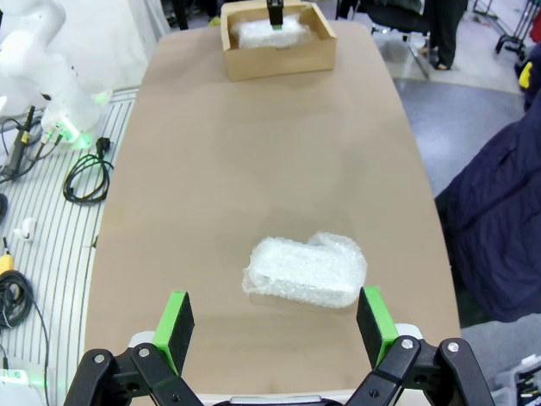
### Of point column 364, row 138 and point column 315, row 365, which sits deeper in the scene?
Point column 364, row 138.

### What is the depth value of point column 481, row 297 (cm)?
57.4 centimetres.

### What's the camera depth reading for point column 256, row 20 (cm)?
70.5 centimetres.

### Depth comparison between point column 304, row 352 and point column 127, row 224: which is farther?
Point column 127, row 224.

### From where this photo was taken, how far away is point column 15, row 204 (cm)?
70.8 centimetres.

